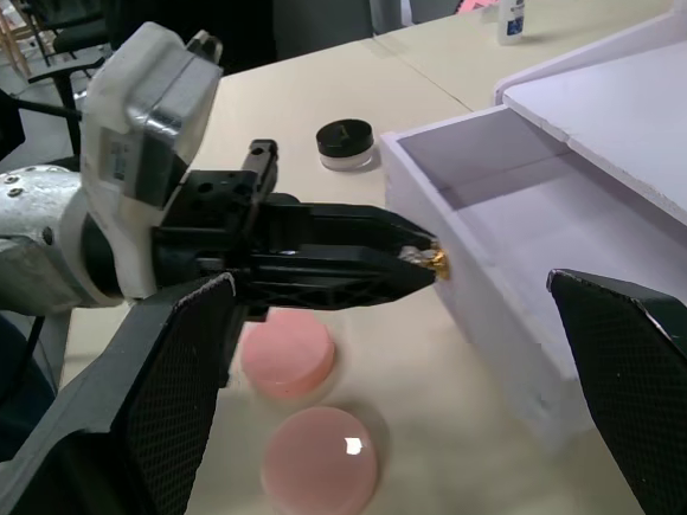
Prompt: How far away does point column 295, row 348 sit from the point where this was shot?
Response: It's about 10.7 in away.

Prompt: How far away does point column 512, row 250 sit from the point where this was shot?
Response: It's about 8.1 in away.

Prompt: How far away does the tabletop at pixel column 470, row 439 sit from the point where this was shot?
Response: It's about 8.9 in away.

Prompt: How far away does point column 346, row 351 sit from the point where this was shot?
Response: It's about 10.9 in away.

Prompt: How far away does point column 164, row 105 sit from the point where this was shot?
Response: It's about 4.9 in away.

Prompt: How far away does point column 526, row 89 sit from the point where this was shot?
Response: It's about 8.7 in away.

